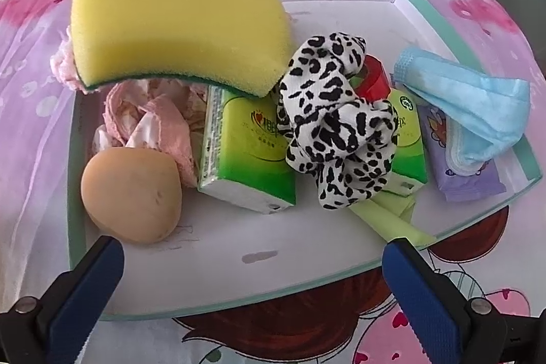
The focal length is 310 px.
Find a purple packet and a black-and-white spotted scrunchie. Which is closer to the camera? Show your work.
Purple packet: at (457, 189), depth ~ 15.5 cm
Black-and-white spotted scrunchie: at (342, 138), depth ~ 11.7 cm
Comparison: 11.7 < 15.5
Closer to the camera: black-and-white spotted scrunchie
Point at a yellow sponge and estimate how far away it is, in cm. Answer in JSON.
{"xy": [150, 14], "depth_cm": 10.8}
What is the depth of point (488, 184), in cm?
15.9
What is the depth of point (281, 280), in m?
0.146
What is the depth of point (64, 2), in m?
0.249
